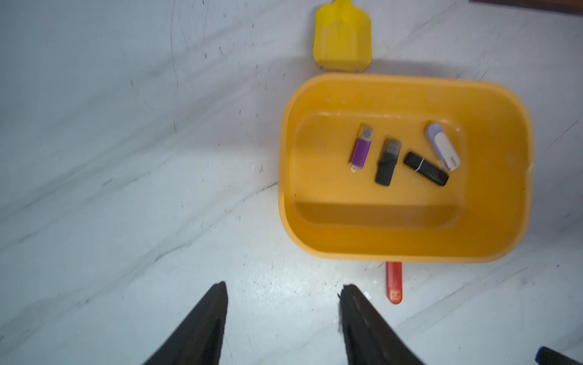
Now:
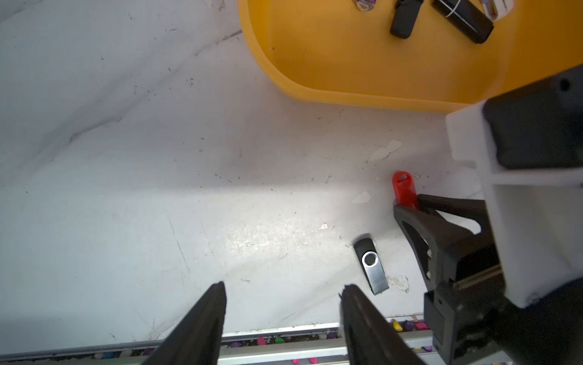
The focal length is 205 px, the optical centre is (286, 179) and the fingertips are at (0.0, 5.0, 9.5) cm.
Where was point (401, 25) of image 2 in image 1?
[382, 178]
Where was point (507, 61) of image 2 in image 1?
[463, 196]
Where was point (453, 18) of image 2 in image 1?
[420, 172]
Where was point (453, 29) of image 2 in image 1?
[421, 177]
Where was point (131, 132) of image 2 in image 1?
[197, 253]
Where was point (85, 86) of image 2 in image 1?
[169, 224]
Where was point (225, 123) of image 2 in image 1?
[261, 245]
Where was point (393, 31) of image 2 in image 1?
[378, 181]
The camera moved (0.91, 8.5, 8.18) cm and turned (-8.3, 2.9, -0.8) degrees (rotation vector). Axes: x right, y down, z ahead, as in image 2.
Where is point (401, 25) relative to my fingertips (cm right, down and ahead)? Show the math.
In image 1: (382, 178)
Lens distortion: small, but non-square pixels can throw off triangulation
Depth by eye: about 16.9 cm
Right of the camera: about 9.5 cm
Down from the camera: about -11.9 cm
Offset = (right, down, depth) - fingertips = (9.5, -11.9, 16.9) - (0.0, 5.0, 9.5) = (9.5, -16.9, 7.4) cm
Between the fingers? no
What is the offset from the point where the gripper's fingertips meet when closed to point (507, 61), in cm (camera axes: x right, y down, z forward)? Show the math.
In image 1: (463, 196)
Lens distortion: small, but non-square pixels can throw off triangulation
Depth by eye: about 18.7 cm
Right of the camera: about 20.2 cm
Down from the camera: about -10.1 cm
Offset = (right, down, depth) - fingertips = (20.2, -10.1, 18.7) - (0.0, 5.0, 9.5) = (20.2, -15.1, 9.2) cm
Between the fingers? no
